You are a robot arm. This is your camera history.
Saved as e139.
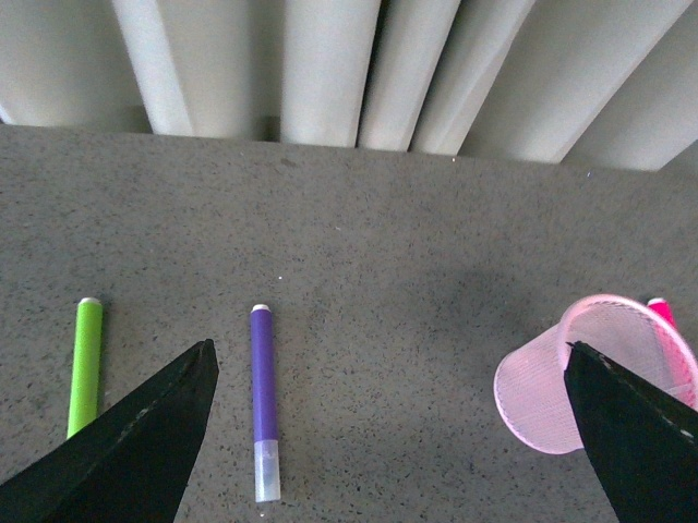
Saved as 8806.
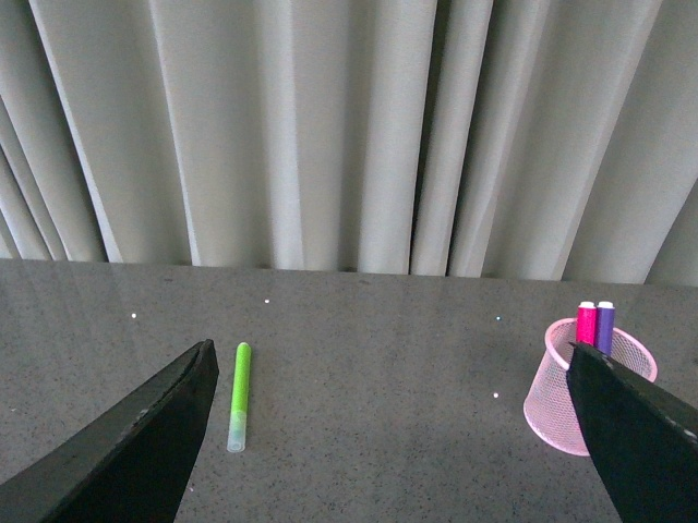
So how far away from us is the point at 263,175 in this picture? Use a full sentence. The point at 263,175 has a depth from the camera of 62.2cm.
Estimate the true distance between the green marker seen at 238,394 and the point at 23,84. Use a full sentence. Measured point to point, the green marker seen at 238,394 and the point at 23,84 are 44.5cm apart.
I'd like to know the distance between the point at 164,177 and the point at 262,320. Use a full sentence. Between the point at 164,177 and the point at 262,320, the distance is 26.1cm.
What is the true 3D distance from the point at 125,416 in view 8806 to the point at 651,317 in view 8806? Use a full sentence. A straight line from the point at 125,416 in view 8806 to the point at 651,317 in view 8806 would be 70.3cm long.
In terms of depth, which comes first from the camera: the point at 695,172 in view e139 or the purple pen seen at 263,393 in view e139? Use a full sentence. Of the point at 695,172 in view e139 and the purple pen seen at 263,393 in view e139, the shallower in depth is the purple pen seen at 263,393 in view e139.
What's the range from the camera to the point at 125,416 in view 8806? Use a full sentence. The point at 125,416 in view 8806 appears at a camera distance of 7.2cm.
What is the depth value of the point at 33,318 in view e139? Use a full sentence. The point at 33,318 in view e139 sits 30.4cm from the camera.
